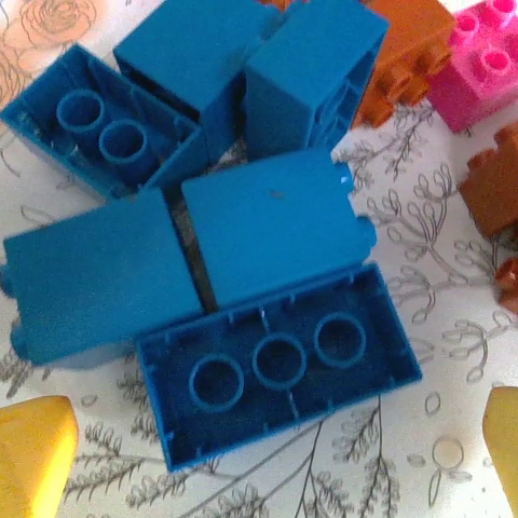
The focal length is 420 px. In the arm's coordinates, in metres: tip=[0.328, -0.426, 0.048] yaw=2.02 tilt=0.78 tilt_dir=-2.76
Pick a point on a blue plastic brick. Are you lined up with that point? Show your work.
Blue plastic brick: at (235, 377)
Going straight down, the gripper lands at: (276, 412)
Error right in the picture ~ -0.010 m
Error up in the picture ~ 0.008 m
Picture right, in the arm's axes = (cos(yaw), sin(yaw)) = (cos(2.02), sin(2.02)) = (-0.434, 0.901)
Picture up, in the arm's axes = (-sin(yaw), cos(yaw)) = (-0.901, -0.434)
Move = error right * picture right + error up * picture up = -0.010 * (-0.434, 0.901) + 0.008 * (-0.901, -0.434) = (-0.003, -0.012) m
New position = tip + move = (0.328, -0.426) + (-0.003, -0.012) = (0.325, -0.438) m
Distance to move = sqrt((-0.003)**2 + (-0.012)**2) = 0.012 m
Lined up (within 0.02 m)? 0.012 < 0.02, so yes
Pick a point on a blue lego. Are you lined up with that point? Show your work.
Blue lego: at (307, 78)
Going straight down, the gripper lands at: (276, 412)
Error right in the picture ~ 0.005 m
Error up in the picture ~ 0.071 m
Picture right, in the arm's axes = (cos(yaw), sin(yaw)) = (cos(2.02), sin(2.02)) = (-0.434, 0.901)
Picture up, in the arm's axes = (-sin(yaw), cos(yaw)) = (-0.901, -0.434)
Move = error right * picture right + error up * picture up = 0.005 * (-0.434, 0.901) + 0.071 * (-0.901, -0.434) = (-0.066, -0.026) m
New position = tip + move = (0.328, -0.426) + (-0.066, -0.026) = (0.262, -0.452) m
Distance to move = sqrt((-0.066)**2 + (-0.026)**2) = 0.071 m
Lined up (within 0.02 m)? 0.071 >= 0.02, so no
